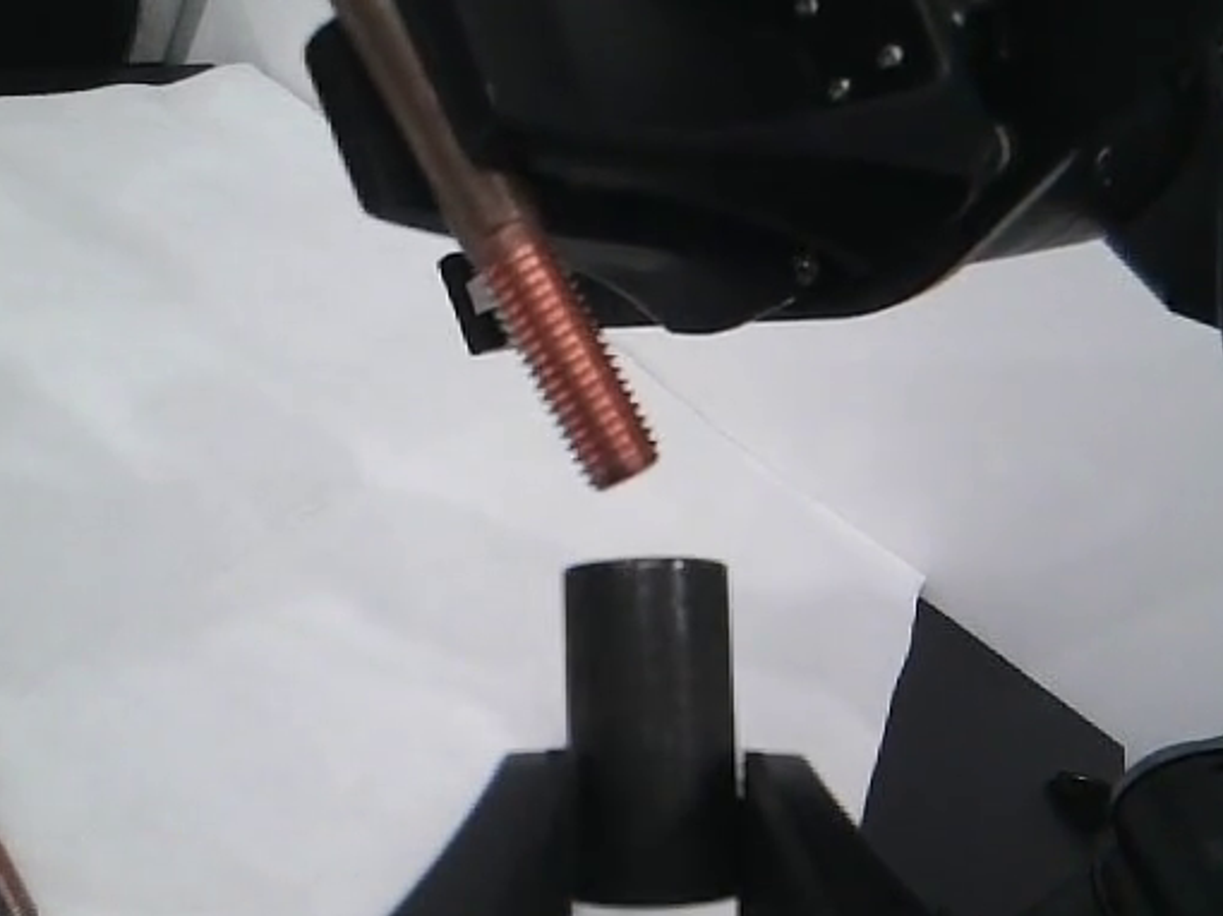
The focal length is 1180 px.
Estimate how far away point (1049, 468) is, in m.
0.745
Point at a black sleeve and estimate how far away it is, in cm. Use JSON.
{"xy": [646, 698], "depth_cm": 11.7}
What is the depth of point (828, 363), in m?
0.769
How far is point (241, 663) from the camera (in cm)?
45.5
